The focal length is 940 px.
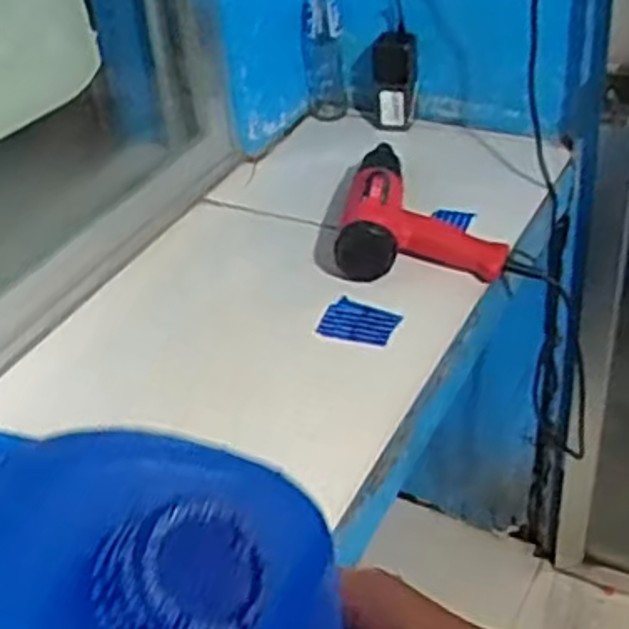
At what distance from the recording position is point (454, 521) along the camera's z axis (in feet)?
5.574

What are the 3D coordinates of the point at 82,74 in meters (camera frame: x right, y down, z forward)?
(-0.241, -0.249, 0.978)

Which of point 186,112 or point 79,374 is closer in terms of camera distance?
point 79,374

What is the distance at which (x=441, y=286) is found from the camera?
3.397ft

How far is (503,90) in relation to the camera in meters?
1.234

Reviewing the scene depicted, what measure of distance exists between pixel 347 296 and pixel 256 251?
13.8 centimetres

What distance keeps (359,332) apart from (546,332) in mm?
471

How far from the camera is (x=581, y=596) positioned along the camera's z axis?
5.211 ft

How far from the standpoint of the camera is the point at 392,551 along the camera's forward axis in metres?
1.616

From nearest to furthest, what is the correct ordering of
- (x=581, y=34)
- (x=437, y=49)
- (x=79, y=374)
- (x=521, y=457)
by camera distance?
1. (x=79, y=374)
2. (x=437, y=49)
3. (x=581, y=34)
4. (x=521, y=457)

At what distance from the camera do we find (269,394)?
3.219 ft

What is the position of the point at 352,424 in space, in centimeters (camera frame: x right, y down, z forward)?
(3.9, 11.3, 96.1)

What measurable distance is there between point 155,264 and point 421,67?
0.475 meters

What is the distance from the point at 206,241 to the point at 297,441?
0.894 ft

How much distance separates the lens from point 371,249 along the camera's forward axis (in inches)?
39.72

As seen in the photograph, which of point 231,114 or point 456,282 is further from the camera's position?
point 231,114

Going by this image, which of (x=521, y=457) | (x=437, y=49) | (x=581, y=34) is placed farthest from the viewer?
(x=521, y=457)

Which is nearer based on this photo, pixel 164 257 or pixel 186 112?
pixel 164 257

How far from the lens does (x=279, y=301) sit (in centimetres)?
102.1

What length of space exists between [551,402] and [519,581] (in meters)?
0.363

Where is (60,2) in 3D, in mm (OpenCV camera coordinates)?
(-252, -310, 936)

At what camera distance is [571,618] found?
1586 mm

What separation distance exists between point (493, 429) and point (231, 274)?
672 millimetres
